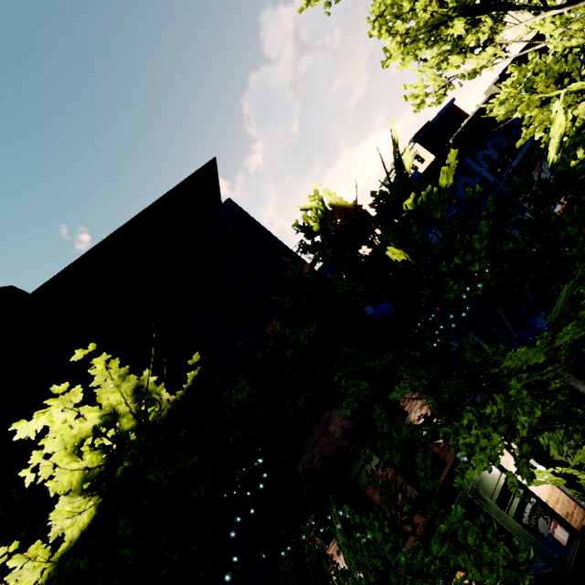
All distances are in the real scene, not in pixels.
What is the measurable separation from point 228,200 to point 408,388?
21.6 feet

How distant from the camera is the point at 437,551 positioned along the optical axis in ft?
7.08

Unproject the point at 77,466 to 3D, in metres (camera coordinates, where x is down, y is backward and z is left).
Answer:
(1.53, -2.56, 1.89)

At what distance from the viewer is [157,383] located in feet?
22.2

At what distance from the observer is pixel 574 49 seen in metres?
9.30

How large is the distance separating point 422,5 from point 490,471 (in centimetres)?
1122

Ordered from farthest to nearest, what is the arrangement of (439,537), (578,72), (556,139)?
(578,72) → (556,139) → (439,537)

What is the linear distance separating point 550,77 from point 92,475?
504 inches

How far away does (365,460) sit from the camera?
13.6ft

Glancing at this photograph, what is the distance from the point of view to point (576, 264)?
4578 millimetres

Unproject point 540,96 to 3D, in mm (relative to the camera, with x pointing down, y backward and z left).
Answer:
(-5187, -7738, -6565)

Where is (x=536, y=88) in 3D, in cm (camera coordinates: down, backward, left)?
(-668, -956, -796)

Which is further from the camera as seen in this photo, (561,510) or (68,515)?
(561,510)

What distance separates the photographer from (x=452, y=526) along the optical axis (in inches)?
85.5

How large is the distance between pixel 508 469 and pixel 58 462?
30.2 feet

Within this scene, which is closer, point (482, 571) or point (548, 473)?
point (482, 571)

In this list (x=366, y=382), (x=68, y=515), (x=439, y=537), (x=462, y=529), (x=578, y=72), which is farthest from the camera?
(x=578, y=72)

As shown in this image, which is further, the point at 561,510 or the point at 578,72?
the point at 578,72

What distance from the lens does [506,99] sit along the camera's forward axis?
32.4 ft

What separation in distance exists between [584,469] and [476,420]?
25.0ft

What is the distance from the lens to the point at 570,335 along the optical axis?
3.74m

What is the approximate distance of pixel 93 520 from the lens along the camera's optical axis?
2684mm

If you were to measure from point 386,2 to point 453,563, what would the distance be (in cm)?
1301
